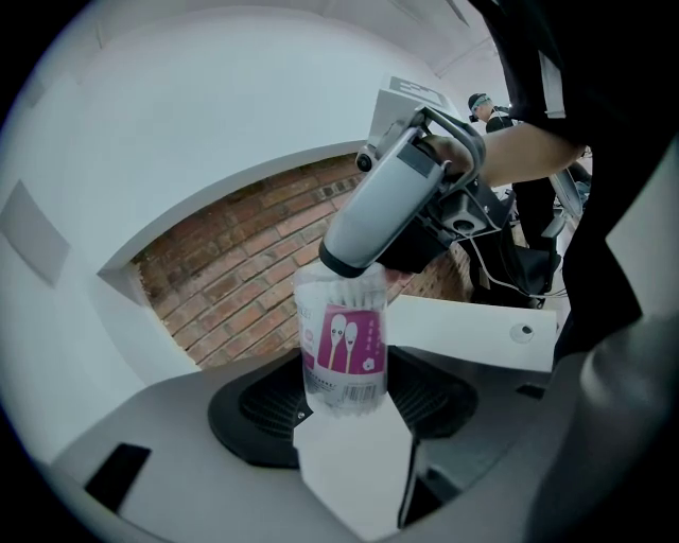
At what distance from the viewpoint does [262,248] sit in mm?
483

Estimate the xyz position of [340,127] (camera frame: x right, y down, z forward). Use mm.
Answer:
(-1, -494, 442)

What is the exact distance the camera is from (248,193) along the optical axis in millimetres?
458

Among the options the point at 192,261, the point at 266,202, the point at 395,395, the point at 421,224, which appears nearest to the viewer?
the point at 395,395

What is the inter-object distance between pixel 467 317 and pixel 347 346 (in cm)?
54.1

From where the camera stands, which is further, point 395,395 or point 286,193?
point 286,193

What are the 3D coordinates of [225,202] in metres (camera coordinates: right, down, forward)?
(-0.367, -0.220, 0.424)

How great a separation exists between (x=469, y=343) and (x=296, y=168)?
0.804 metres

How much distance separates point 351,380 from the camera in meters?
0.069

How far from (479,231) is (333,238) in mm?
130

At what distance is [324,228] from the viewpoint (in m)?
0.584

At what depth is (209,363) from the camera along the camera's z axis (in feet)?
1.259

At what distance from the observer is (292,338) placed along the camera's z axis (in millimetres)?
516

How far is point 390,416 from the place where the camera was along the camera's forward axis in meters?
0.293

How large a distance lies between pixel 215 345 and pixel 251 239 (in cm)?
35.8

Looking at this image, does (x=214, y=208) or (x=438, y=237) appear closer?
(x=438, y=237)

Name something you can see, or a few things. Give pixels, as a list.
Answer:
- clear cotton swab container (343, 346)

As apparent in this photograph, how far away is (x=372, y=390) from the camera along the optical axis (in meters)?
0.071
